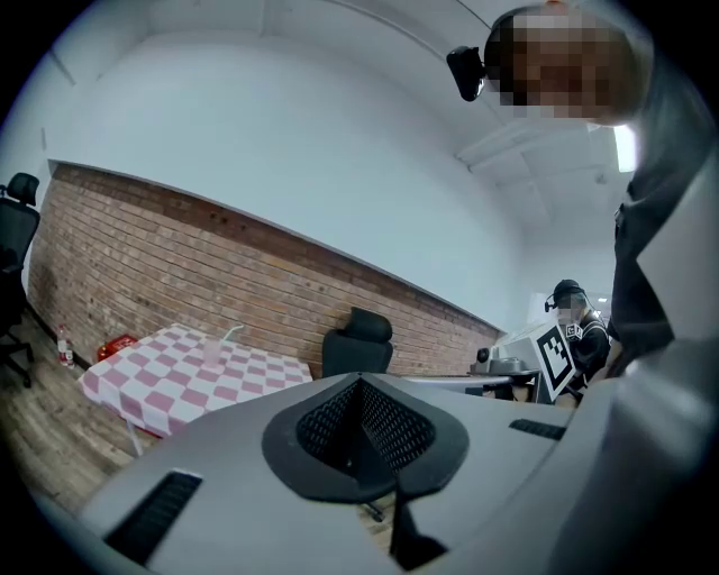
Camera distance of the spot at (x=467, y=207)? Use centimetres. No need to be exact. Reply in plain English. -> Somewhere near 130 centimeters.
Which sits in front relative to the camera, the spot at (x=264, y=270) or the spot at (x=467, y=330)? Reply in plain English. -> That's the spot at (x=264, y=270).
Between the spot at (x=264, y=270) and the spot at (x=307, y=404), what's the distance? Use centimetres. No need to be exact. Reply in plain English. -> About 94 centimeters, straight-line.
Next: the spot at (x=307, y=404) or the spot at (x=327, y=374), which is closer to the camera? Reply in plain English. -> Closer: the spot at (x=307, y=404)
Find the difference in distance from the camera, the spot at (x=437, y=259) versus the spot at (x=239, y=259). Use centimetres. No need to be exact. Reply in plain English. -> 36 centimeters more distance.
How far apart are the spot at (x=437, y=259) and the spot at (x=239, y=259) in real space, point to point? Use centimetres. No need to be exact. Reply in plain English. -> Somewhere around 126 centimeters.
